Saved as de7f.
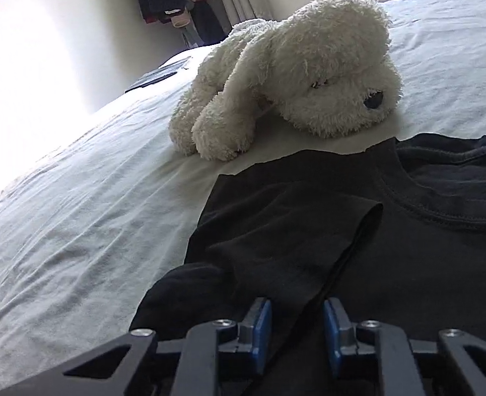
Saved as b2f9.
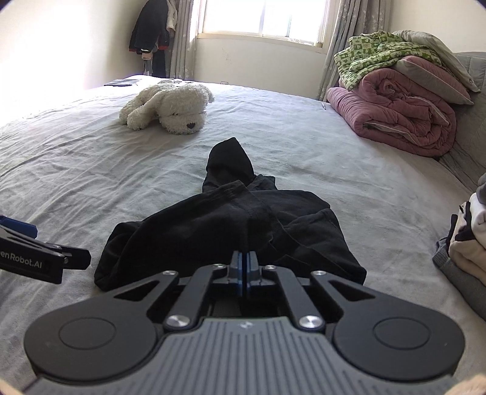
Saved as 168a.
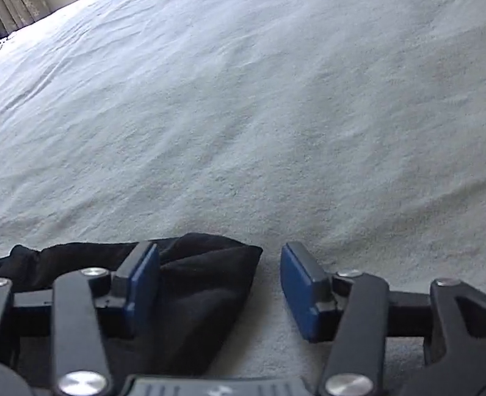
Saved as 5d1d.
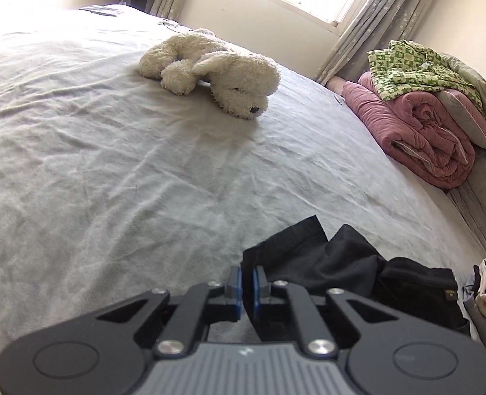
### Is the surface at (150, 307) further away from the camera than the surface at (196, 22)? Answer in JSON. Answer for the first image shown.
{"value": false}

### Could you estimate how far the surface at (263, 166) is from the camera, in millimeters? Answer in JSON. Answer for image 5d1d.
{"value_mm": 340}

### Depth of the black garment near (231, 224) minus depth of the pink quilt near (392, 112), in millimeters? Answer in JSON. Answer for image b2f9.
{"value_mm": -494}

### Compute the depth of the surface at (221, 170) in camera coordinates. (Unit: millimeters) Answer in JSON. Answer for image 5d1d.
{"value_mm": 293}

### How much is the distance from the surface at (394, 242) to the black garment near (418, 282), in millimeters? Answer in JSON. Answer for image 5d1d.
{"value_mm": 208}

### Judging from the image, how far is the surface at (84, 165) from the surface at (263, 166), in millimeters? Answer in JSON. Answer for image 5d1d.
{"value_mm": 220}

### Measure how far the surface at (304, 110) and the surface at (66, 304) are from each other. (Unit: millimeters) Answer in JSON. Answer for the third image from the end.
{"value_mm": 1003}

